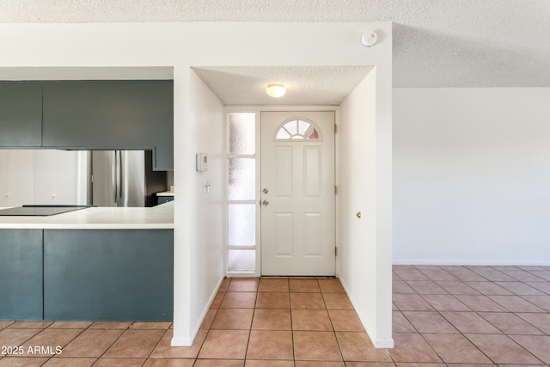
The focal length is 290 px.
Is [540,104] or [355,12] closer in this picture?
[355,12]

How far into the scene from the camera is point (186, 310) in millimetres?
2090

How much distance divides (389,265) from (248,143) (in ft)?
6.89

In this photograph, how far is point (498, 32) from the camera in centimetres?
220

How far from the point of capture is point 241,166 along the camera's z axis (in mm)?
3494

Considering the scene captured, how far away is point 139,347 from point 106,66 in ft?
6.69

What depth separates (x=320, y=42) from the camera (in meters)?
2.09

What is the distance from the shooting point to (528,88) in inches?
144

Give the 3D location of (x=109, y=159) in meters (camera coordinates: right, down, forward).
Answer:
(-1.89, -0.28, 3.28)

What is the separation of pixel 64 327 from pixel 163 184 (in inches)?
93.2

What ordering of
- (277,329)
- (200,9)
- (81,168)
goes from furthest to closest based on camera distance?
(81,168) > (277,329) > (200,9)

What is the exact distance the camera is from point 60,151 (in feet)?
10.7

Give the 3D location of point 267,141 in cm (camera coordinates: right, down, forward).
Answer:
(-9, -50, 343)

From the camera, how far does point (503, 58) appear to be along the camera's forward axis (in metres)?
2.74

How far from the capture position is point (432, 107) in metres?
3.70

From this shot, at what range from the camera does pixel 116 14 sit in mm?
1972

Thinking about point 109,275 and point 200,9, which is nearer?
point 200,9

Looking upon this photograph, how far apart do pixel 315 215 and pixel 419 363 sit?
71.8 inches

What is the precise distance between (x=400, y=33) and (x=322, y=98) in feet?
3.18

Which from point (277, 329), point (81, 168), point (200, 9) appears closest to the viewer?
point (200, 9)

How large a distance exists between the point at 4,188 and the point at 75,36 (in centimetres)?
248

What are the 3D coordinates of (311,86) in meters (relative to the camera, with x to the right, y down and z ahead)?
(0.33, -0.88, 2.59)

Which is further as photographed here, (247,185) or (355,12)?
(247,185)
